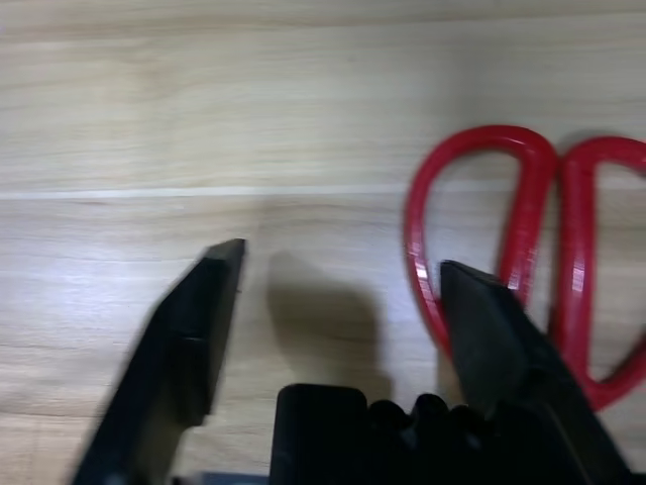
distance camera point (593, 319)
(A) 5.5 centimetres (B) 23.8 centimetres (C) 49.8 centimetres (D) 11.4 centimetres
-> (D)
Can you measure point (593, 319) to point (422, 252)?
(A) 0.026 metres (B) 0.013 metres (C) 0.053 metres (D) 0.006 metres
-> (C)
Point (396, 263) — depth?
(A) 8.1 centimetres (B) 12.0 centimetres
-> (B)
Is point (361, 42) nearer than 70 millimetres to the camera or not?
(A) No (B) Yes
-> (A)
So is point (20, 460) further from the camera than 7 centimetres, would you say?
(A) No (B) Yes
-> (B)
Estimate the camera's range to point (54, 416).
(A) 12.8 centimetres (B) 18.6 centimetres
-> (A)
